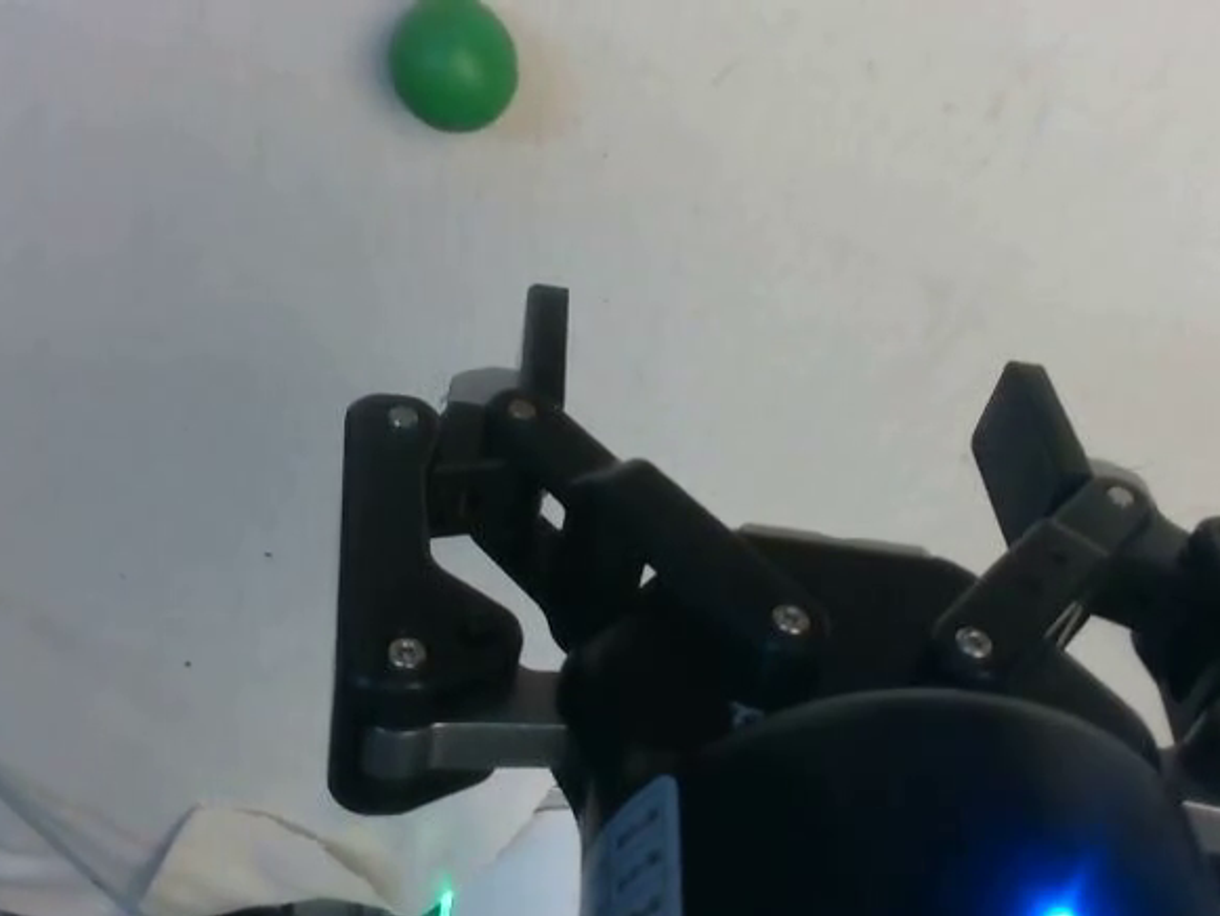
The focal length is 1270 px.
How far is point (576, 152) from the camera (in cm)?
47.8
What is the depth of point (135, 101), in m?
0.465
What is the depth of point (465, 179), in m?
0.484
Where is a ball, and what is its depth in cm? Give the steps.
Pixel: (454, 61)
Opposite edges: (387, 66), (517, 66)
Apparent size = 517 - 387 = 130 px
Real size: about 4.3 cm
Distance = focal length * real size / apparent size = 1270 * 4.3 / 130 = 42.0 cm
